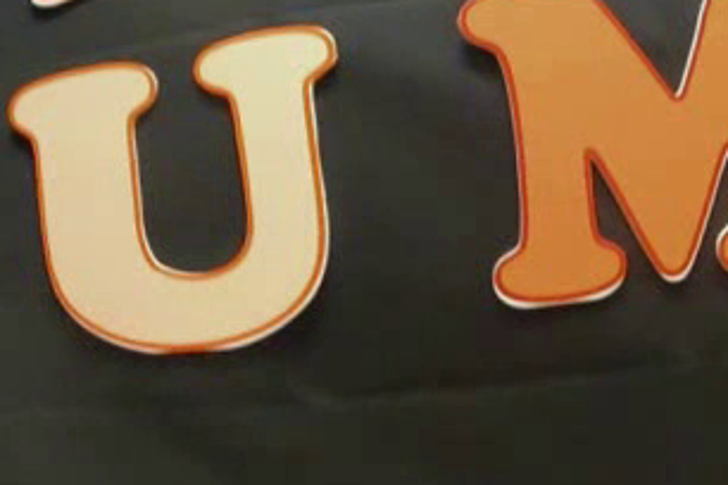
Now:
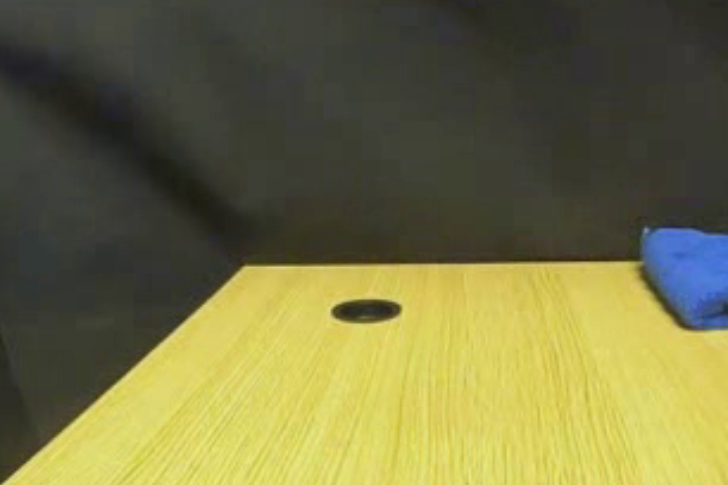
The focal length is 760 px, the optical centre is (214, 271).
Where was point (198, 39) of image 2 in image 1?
out of view
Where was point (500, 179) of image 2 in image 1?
out of view
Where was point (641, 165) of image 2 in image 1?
out of view
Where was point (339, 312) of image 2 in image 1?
out of view
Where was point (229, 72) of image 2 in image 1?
out of view
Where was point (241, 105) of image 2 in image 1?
out of view
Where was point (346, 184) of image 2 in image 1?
out of view
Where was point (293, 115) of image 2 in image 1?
out of view
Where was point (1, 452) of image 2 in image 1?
out of view
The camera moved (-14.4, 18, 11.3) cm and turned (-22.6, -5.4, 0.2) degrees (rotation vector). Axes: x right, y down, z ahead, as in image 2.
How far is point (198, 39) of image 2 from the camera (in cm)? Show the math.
Match in image 1: out of view, so can't triangulate
Estimated depth ≈ 65.7 cm
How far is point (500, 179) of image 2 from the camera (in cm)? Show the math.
Match in image 1: out of view, so can't triangulate
Estimated depth ≈ 64.3 cm
